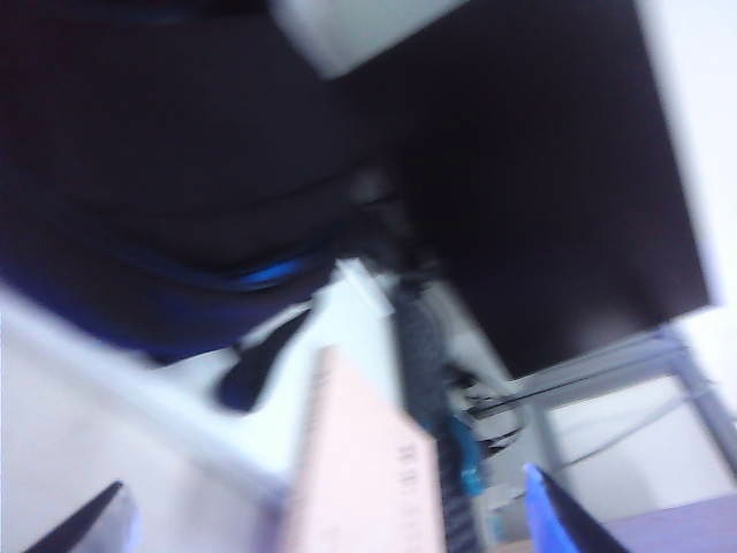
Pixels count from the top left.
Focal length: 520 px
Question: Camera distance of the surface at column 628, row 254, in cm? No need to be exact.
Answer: 66 centimetres

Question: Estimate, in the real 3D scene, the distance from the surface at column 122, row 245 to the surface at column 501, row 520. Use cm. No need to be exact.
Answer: 81 centimetres

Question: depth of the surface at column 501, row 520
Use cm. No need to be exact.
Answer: 85 centimetres

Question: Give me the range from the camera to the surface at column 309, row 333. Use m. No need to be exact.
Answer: 0.46 metres

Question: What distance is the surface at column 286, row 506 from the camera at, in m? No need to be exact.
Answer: 0.41 metres

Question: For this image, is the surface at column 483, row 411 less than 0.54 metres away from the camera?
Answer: no

